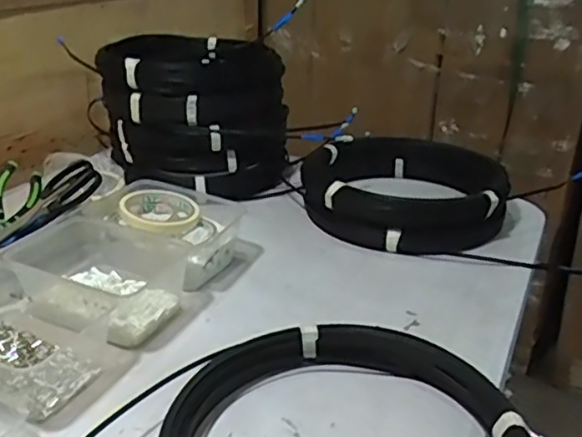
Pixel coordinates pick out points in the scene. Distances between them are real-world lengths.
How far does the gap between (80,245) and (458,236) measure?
46.3 centimetres

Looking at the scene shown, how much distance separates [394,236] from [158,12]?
2.823ft

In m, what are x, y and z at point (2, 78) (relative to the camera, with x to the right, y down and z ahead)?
(-0.490, -0.237, 1.058)

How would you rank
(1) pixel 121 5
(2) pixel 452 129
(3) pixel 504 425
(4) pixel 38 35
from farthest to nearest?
1. (2) pixel 452 129
2. (1) pixel 121 5
3. (4) pixel 38 35
4. (3) pixel 504 425

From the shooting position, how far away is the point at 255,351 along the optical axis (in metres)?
0.576

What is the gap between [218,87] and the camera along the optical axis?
1.029 m

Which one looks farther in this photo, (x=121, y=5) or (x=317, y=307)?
(x=121, y=5)

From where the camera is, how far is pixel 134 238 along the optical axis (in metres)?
0.725

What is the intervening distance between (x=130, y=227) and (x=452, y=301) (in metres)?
0.374

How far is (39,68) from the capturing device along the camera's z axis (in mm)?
1117

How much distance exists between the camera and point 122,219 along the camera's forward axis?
2.400 ft

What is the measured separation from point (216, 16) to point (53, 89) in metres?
0.563

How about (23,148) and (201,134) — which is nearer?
(201,134)

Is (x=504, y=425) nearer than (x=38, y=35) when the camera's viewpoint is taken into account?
Yes

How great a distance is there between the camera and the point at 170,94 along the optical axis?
0.842 m

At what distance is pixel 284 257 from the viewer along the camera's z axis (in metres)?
0.780

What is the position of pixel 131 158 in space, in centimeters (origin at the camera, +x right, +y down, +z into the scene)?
(-23.4, -8.8, 91.4)

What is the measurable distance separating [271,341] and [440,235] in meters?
0.294

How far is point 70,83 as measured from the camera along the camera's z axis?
1.169 metres

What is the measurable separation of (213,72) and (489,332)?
0.617 meters

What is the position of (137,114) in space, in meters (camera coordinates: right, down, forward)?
(-0.213, -0.144, 0.867)

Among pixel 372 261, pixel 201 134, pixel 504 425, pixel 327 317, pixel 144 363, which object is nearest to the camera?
pixel 504 425

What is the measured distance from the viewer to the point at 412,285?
2.324 ft
